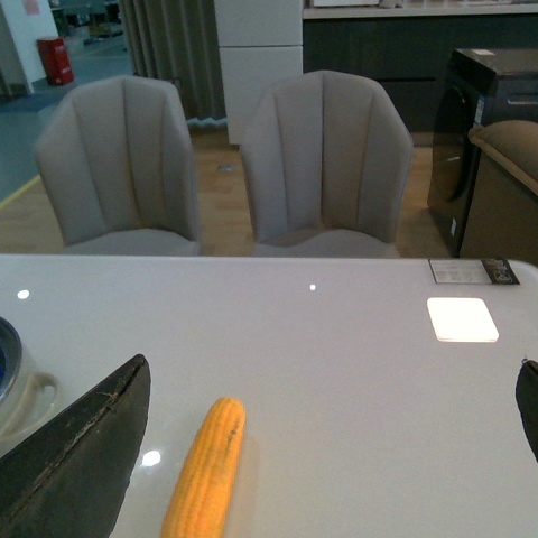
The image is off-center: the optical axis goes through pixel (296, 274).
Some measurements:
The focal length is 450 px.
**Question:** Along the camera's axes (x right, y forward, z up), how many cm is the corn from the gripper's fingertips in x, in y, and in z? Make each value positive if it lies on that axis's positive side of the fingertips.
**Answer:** (-8.6, 25.8, -16.1)

